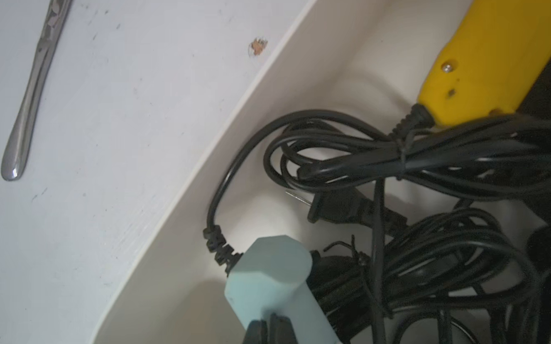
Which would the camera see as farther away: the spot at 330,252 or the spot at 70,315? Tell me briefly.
The spot at 70,315 lies farther out.
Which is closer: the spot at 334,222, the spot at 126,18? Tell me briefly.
It's the spot at 334,222.
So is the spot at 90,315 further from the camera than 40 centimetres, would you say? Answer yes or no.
No
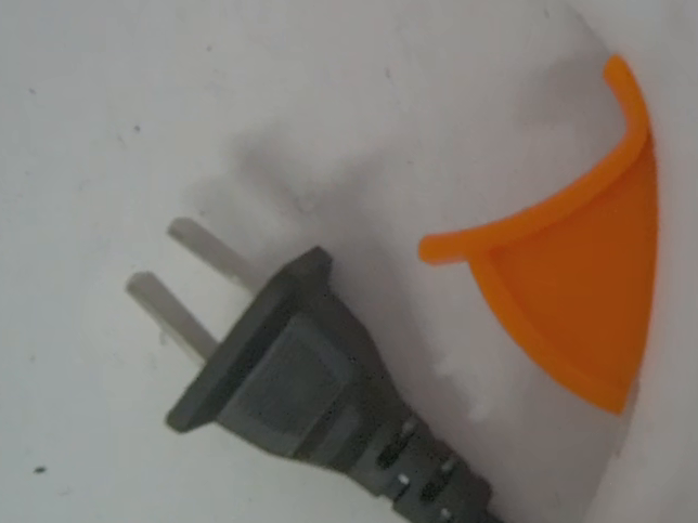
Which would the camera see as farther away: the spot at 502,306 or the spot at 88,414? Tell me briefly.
The spot at 88,414 lies farther out.
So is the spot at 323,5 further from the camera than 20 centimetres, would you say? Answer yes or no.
No
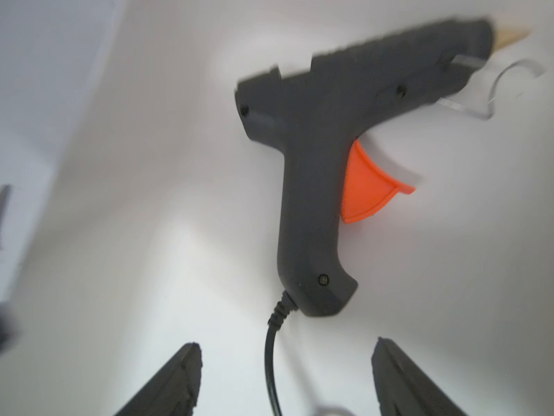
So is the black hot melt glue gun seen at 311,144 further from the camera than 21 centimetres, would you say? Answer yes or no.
No
